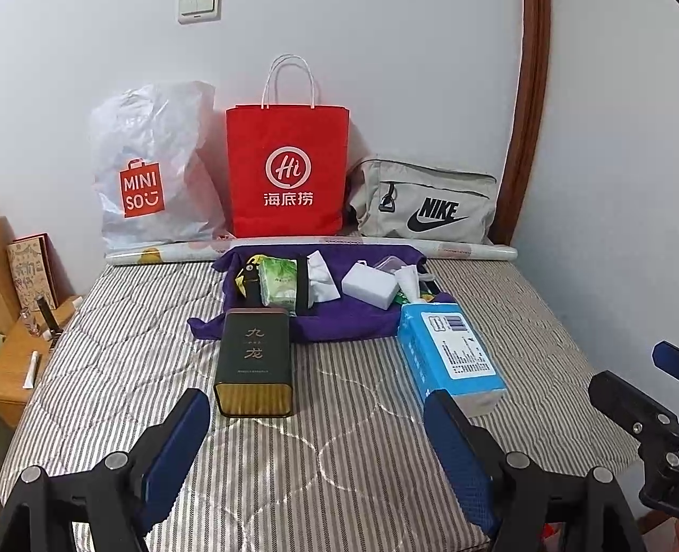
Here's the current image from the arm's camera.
Which has the lower depth value, the white block seen at 370,282 or the spot at 581,241?
Answer: the white block seen at 370,282
Which one's nearer, the grey Nike bag seen at 424,202 or the striped mattress seen at 323,449?
Answer: the striped mattress
Using depth, how far is the spot at 408,169 from the red paper bag seen at 288,170 in centimeters?
Answer: around 24.9 cm
Between the blue tissue pack seen at 450,352 and the white Miniso bag seen at 152,170, what's closest to the camera?
Answer: the blue tissue pack
Estimate depth: the purple cloth seen at 323,320. I need it in centimeters.
Answer: around 43.0 cm
Order the dark tin seen at 255,362 and the spot at 163,310 by distance to the camera: which is closest?
Answer: the dark tin seen at 255,362
Tell me how far it is between the grey Nike bag seen at 424,202 and the dark tin seen at 255,362. I need it in centimeters.
Answer: around 49.3 cm
As seen in the photo, which lies farther from the camera: the green packet seen at 279,282 or the red paper bag seen at 288,170?
Answer: the red paper bag
